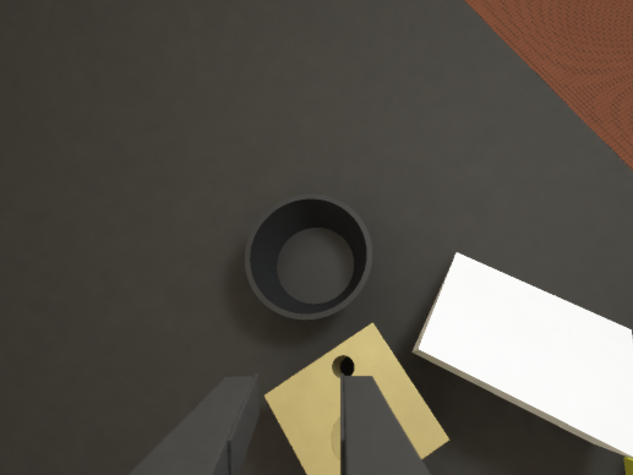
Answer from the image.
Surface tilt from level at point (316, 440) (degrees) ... 0
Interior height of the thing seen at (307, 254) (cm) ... 3.7
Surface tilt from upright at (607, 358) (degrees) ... 51
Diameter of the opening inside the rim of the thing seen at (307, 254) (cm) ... 8.9
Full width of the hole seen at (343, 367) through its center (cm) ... 1.5
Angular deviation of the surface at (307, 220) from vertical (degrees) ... 21
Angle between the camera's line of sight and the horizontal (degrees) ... 72
